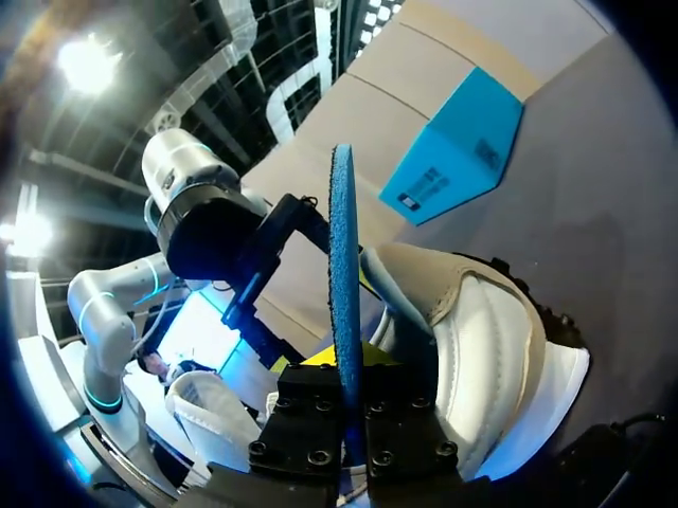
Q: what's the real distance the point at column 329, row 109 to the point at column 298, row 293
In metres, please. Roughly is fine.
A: 1.63 metres.
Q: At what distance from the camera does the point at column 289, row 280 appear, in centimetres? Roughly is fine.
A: 175 centimetres.
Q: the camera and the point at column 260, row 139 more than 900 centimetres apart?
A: No.
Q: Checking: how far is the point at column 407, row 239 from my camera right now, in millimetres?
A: 628 millimetres.
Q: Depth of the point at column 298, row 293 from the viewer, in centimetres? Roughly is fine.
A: 178 centimetres.
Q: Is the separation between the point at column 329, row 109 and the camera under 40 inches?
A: No.
